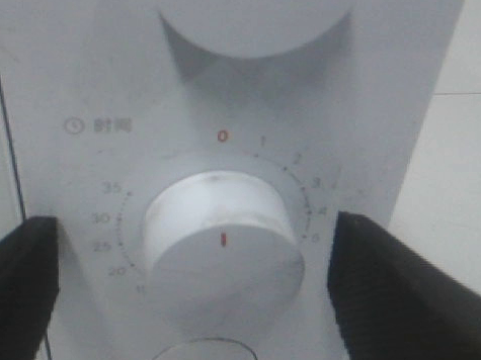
Distance from the fingertips to the timer dial at pixel (x=221, y=246): 13 mm.
